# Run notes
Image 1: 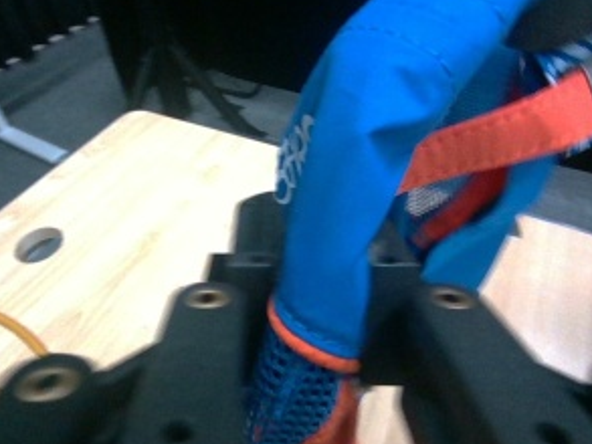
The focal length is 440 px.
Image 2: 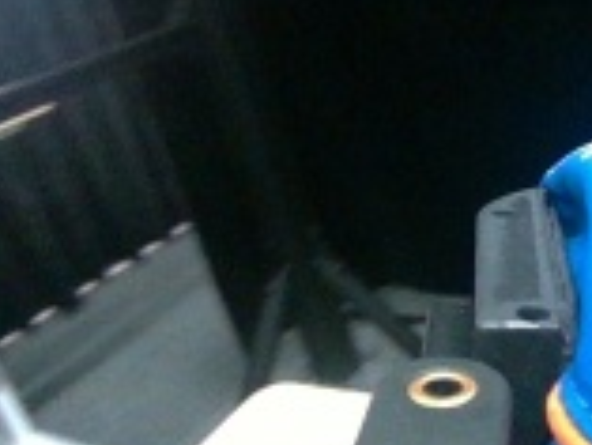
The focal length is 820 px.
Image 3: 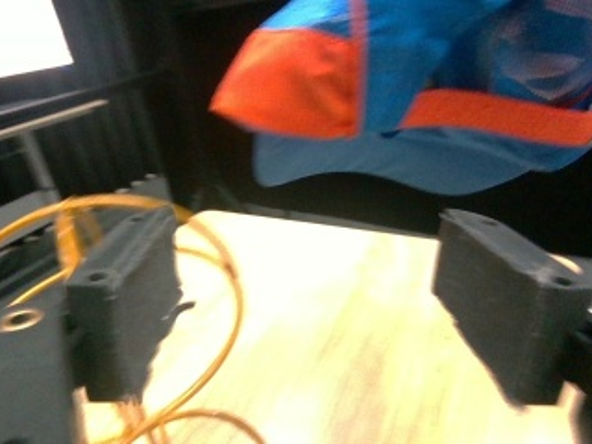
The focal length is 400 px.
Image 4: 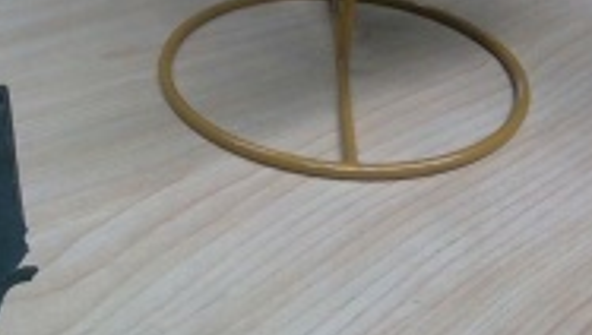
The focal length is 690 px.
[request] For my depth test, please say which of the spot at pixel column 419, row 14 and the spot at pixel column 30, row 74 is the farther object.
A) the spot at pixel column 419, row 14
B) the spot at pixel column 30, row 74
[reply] A
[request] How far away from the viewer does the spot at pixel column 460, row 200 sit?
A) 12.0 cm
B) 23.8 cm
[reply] B
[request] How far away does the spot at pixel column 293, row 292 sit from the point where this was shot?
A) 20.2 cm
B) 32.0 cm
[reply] A
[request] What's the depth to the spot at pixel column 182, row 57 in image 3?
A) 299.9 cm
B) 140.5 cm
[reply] B
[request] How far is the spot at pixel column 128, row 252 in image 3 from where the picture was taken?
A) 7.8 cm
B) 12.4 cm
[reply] A
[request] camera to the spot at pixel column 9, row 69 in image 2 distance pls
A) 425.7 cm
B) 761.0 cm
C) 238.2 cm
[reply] C
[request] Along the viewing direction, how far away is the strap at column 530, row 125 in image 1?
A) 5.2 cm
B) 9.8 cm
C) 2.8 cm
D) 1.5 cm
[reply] B
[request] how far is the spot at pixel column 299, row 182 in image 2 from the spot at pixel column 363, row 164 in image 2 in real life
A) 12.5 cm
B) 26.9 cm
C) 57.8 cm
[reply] A
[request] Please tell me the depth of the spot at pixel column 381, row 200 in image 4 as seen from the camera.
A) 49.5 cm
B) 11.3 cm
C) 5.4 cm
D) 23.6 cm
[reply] D
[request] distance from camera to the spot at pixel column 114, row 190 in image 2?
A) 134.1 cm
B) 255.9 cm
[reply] B
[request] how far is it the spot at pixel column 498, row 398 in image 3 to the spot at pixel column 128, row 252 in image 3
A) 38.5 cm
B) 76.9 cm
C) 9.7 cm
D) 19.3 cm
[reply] A
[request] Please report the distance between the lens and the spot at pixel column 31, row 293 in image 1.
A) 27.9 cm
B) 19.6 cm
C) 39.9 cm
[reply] C
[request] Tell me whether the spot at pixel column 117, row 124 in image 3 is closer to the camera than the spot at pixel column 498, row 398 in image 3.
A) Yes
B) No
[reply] B
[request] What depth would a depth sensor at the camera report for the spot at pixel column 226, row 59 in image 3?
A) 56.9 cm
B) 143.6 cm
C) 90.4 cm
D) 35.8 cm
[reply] B
